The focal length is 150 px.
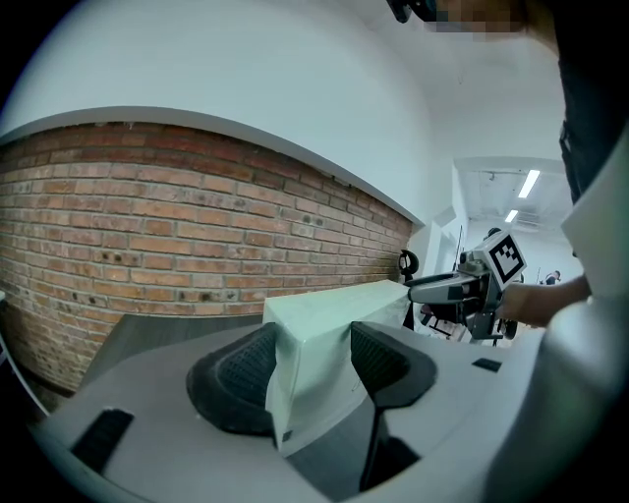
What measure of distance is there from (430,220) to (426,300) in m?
1.359

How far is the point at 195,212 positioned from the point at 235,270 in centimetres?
25.8

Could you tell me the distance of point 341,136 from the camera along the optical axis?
1.714 feet

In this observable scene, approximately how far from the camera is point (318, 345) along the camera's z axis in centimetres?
8.7

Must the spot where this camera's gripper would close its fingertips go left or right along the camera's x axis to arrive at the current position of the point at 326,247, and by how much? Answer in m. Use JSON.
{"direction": "right", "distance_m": 0.051}

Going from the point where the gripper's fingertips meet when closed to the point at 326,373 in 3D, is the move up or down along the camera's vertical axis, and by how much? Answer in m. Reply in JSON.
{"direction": "down", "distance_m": 0.046}

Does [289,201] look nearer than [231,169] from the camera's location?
No

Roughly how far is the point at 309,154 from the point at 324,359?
59.4cm

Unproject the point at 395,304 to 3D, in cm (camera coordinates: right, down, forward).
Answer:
(8.7, 5.9, 14.4)

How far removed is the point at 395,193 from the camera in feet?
2.619

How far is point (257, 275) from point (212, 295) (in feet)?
0.629

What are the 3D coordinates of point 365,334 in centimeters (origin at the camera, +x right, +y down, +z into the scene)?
(3.0, 5.1, 7.9)

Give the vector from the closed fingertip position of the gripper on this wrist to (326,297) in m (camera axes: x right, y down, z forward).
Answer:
(0.002, -0.013, 0.013)

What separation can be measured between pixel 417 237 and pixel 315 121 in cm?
129.3

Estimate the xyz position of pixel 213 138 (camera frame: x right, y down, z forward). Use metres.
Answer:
(-0.363, -0.400, 0.393)

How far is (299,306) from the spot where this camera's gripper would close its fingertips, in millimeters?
23

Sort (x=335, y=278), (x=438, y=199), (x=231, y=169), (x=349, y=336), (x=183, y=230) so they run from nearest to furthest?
(x=349, y=336)
(x=183, y=230)
(x=231, y=169)
(x=335, y=278)
(x=438, y=199)

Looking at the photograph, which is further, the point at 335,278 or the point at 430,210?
the point at 430,210

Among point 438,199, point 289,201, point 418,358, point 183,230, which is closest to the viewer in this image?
point 418,358

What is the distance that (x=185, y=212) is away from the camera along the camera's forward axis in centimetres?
40.1

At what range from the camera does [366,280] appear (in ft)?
3.288

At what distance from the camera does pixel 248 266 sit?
55.6 cm

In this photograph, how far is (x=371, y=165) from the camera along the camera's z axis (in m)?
0.648

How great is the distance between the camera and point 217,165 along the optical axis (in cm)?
42.8

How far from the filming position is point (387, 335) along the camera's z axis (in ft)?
0.230

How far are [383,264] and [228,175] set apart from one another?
44.64 inches

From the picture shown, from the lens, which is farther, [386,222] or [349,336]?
[386,222]
